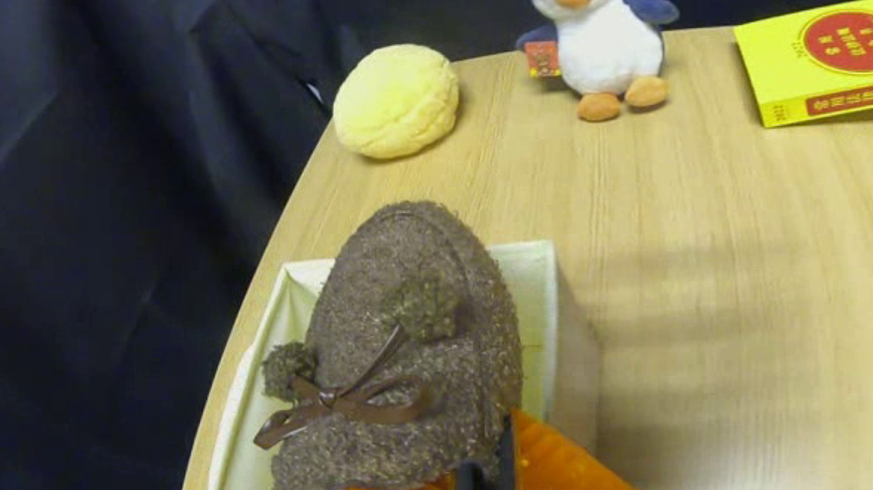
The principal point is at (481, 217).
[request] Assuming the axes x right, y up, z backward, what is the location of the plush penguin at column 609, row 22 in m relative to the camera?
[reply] (0.137, 0.243, -0.477)
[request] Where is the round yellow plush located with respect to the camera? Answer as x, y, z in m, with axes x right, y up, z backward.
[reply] (-0.107, 0.141, -0.546)
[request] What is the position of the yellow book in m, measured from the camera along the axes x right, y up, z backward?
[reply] (0.399, 0.201, -0.382)
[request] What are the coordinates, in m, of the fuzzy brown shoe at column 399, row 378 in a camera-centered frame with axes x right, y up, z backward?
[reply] (-0.022, -0.049, -0.122)
